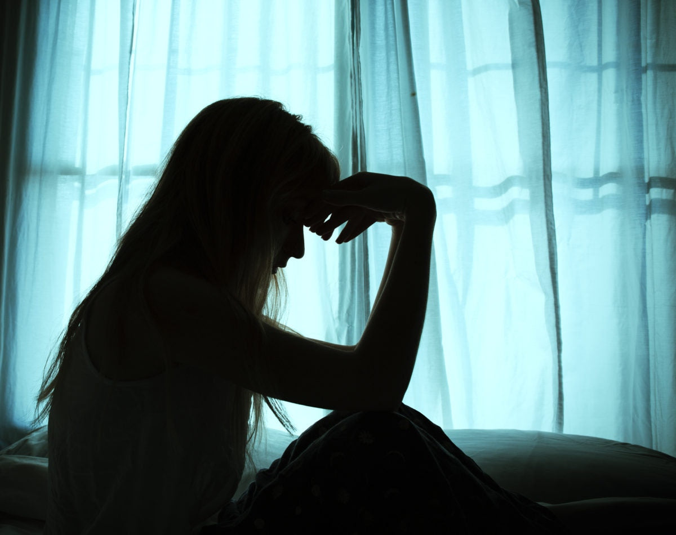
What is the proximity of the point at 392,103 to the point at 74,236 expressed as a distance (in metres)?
1.27

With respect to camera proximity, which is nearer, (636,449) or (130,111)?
(636,449)

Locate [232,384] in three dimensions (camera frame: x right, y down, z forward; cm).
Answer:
(-15, 17, 70)

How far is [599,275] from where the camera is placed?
1577 mm

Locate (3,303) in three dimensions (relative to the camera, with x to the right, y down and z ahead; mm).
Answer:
(-1249, 134, 1839)

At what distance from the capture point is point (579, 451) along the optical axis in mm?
1050

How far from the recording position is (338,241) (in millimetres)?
896

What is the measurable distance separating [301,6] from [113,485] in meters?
1.61

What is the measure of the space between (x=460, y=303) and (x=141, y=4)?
5.17 ft

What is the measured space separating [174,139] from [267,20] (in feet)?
1.74

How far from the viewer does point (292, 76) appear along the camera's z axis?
1.71 m

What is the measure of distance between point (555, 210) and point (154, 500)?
144cm

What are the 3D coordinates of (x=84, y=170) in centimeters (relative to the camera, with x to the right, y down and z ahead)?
(-95, -36, 184)

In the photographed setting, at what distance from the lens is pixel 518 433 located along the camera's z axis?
1.17 metres

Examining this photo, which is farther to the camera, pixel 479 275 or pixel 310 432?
pixel 479 275

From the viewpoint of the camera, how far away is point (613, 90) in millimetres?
1575

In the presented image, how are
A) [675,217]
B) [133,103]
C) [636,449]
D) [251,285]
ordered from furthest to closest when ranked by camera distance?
[133,103] > [675,217] > [636,449] > [251,285]

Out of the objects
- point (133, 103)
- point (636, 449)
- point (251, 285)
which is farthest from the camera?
point (133, 103)

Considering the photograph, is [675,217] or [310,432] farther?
[675,217]

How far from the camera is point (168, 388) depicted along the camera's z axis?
1.98 feet

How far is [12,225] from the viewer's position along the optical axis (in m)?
1.86

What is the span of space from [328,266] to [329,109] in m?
0.54

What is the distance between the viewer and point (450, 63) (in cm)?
163
